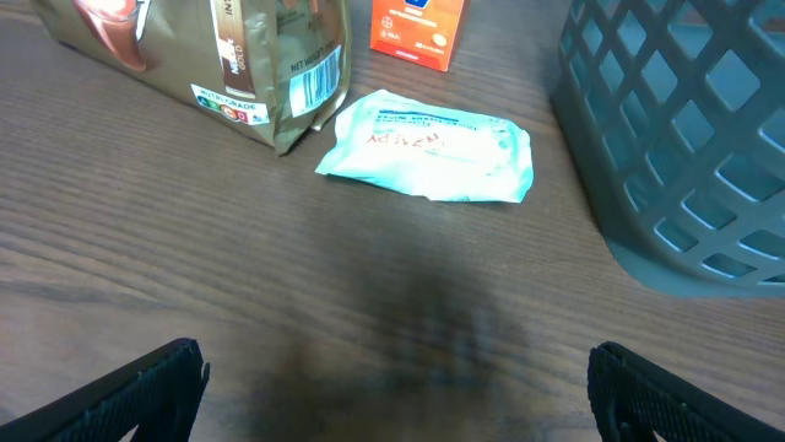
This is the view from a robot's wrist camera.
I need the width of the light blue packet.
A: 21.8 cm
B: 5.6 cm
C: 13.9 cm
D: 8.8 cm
B
